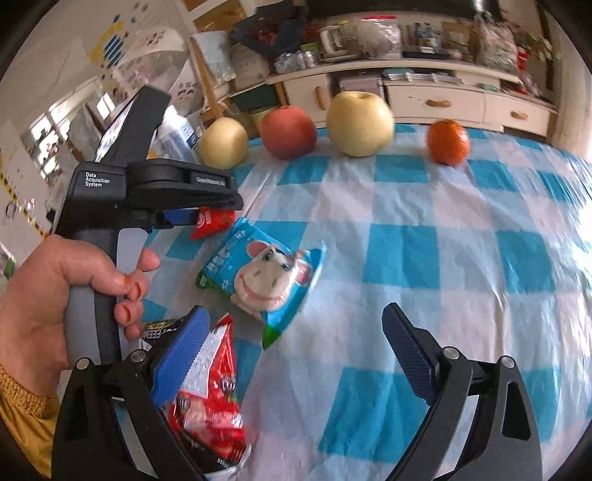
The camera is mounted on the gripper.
When you look at this photo, can you tell me which of the two, the surface at (313, 156) or the surface at (269, 353), is positioned farther away from the camera that took it?
the surface at (313, 156)
When you look at this photo, can you tell me which of the two, the surface at (195, 137) or the surface at (415, 162), is positioned farther away from the camera that took it?
the surface at (195, 137)
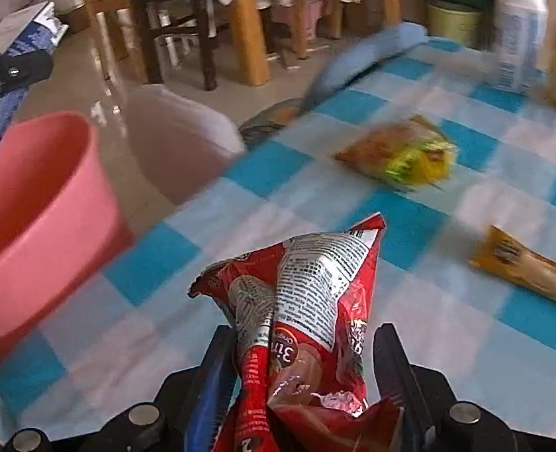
When you look at this photo, can you tell me which of the two, the surface at (351, 251) or the surface at (407, 401), is positioned farther away from the camera that took it?
the surface at (351, 251)
When you look at this photo, can you tell me which of the two, the surface at (183, 93) or the surface at (405, 302), is positioned farther away from the camera that took it?
the surface at (183, 93)
